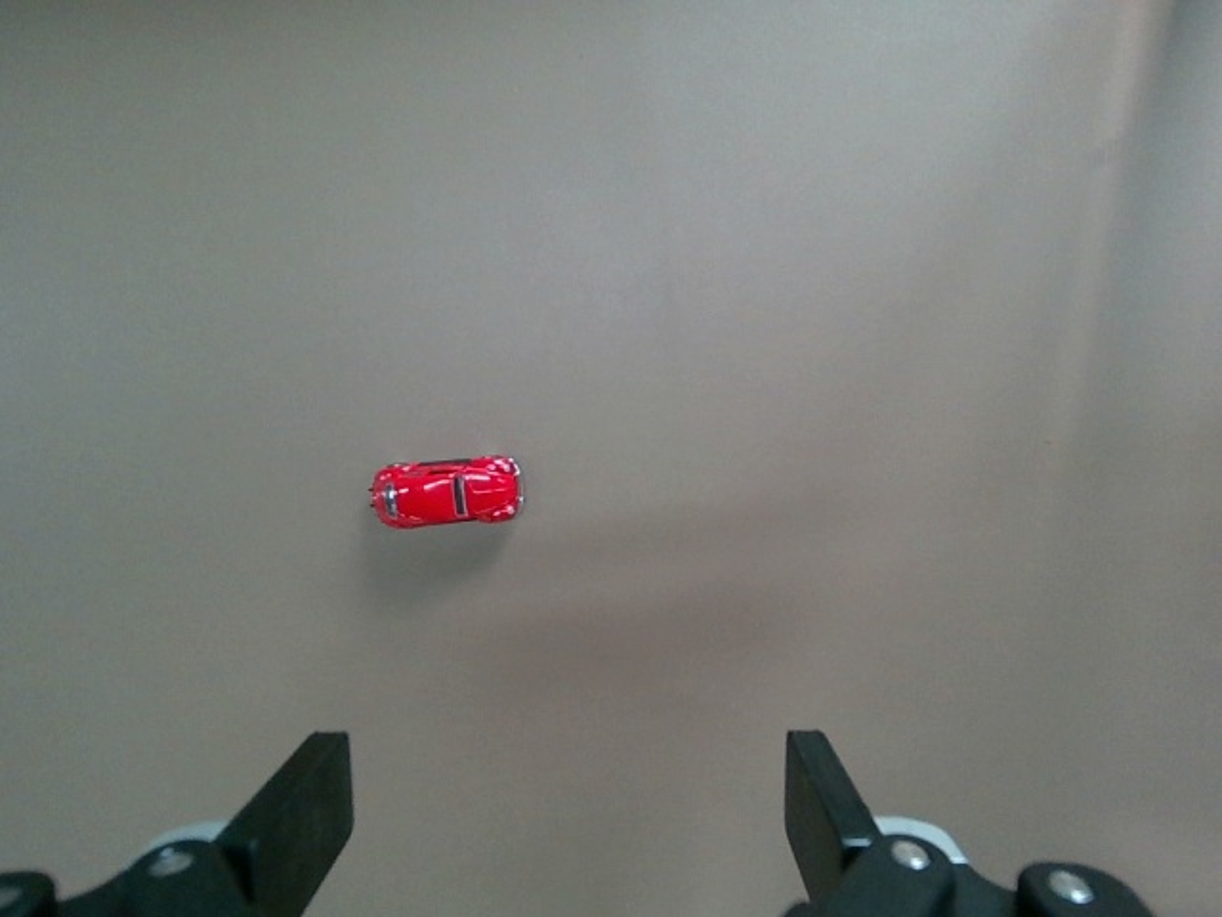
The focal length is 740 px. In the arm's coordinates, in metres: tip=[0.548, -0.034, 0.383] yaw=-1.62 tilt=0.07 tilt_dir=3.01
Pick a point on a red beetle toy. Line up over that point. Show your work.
Red beetle toy: pixel (447, 491)
Where the gripper would land: (606, 465)
Offset right in the picture ≈ -0.109 m
Offset up in the picture ≈ -0.007 m
Picture right, in the arm's axes = (cos(yaw), sin(yaw)) = (cos(-1.62), sin(-1.62)) = (-0.049, -0.999)
Picture up, in the arm's axes = (-sin(yaw), cos(yaw)) = (0.999, -0.049)
Move = offset right × picture right + offset up × picture up = -0.109 × (-0.049, -0.999) + (-0.007) × (0.999, -0.049) = (-0.002, 0.109) m
Goal = tip + move = (0.548, -0.034) + (-0.002, 0.109) = (0.546, 0.075) m
Distance to move = √((-0.002)² + 0.109²) = 0.109 m
Lined up already (within 0.02 m)? 0.109 ≥ 0.02, so no
